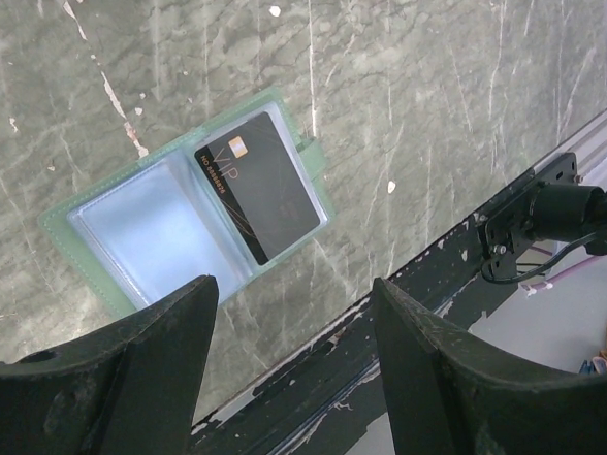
Q: If you measured from the camera, would the spot at pixel x=231, y=286 or the spot at pixel x=171, y=297 be closer?
A: The spot at pixel x=171, y=297 is the nearer one.
Q: What's the length of the vector from the open card holder seen at x=146, y=230 to the spot at pixel x=503, y=86? Give it in cm.
A: approx 37.5 cm
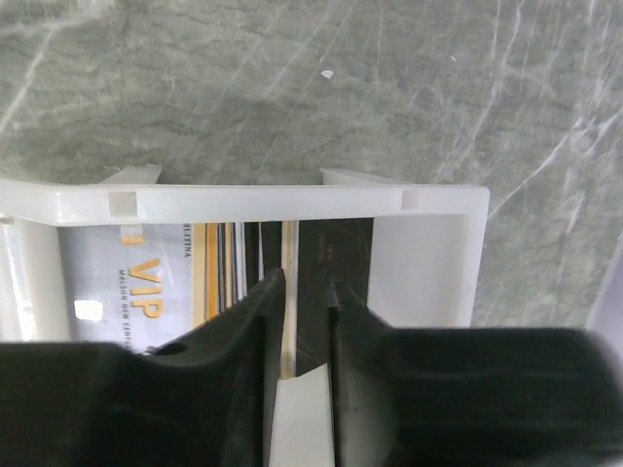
Q: If you measured from the camera, would the spot at pixel x=329, y=36 or the white tray seen at x=242, y=202 be closer?
A: The white tray seen at x=242, y=202 is the nearer one.
Q: What's the length of the vector from the white tray seen at x=242, y=202 to the spot at pixel x=479, y=374? Give it in cm.
A: approx 9.3 cm
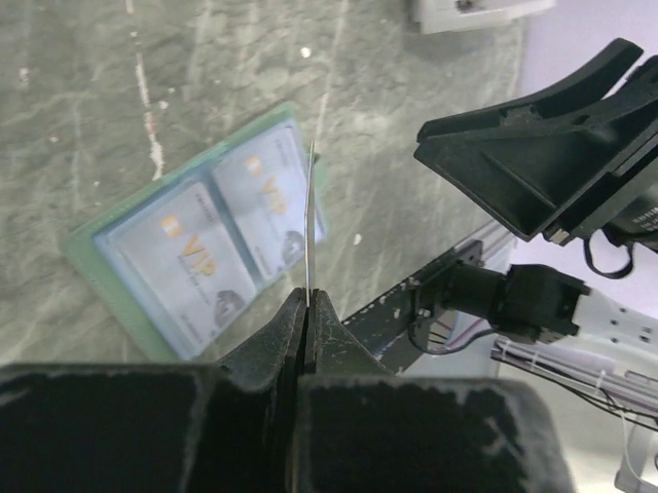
Q: If you measured from the camera, would the holder seen at x=185, y=257 or the spot at pixel x=82, y=112 be closer?
A: The spot at pixel x=82, y=112 is the nearer one.
Q: What's the length of the vector from the spot at pixel x=598, y=460 to the holder seen at x=185, y=257? Give it in cm.
A: approx 114.5 cm
